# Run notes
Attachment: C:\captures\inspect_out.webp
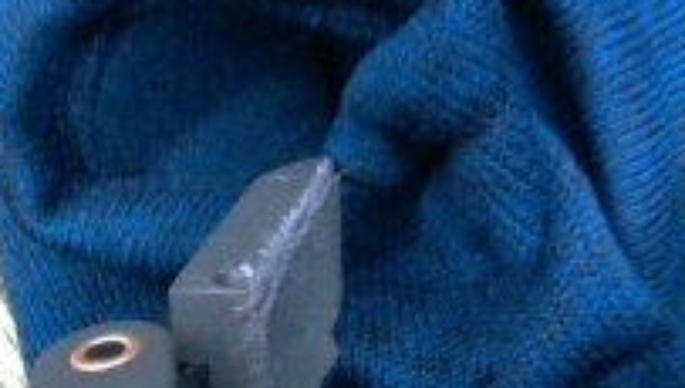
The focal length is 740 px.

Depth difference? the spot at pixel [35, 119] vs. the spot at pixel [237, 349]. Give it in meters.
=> 0.054 meters.
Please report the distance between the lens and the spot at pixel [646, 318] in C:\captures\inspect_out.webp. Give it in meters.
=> 0.096 meters.
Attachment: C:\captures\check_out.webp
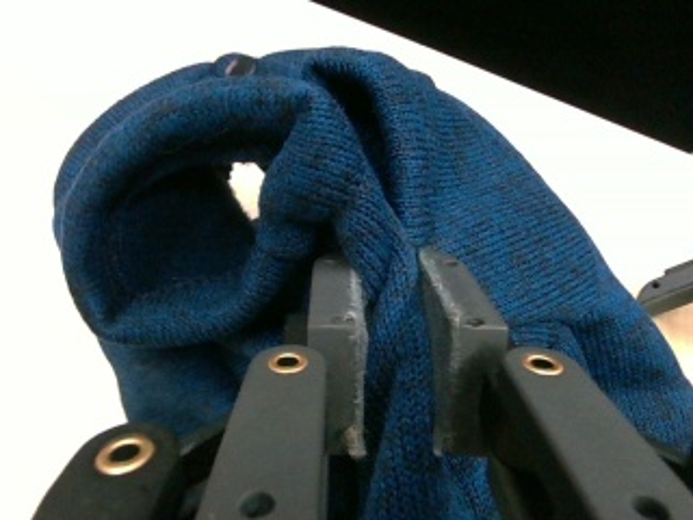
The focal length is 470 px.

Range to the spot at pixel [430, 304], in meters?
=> 0.090 meters.
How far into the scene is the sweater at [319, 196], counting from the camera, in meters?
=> 0.089 meters.
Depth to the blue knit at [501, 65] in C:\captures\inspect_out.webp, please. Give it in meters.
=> 0.103 meters.
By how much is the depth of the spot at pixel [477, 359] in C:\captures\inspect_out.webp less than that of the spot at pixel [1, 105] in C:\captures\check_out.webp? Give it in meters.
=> 0.125 meters.
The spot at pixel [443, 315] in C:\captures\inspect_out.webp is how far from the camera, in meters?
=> 0.112 meters.
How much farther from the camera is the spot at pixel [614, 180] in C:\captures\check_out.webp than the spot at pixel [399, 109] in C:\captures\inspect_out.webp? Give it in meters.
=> 0.185 meters.
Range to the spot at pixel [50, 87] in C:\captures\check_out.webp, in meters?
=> 0.247 meters.
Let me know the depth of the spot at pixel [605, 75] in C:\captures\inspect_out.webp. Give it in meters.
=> 0.100 meters.
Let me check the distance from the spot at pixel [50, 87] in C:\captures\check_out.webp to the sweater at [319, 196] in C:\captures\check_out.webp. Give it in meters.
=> 0.233 meters.
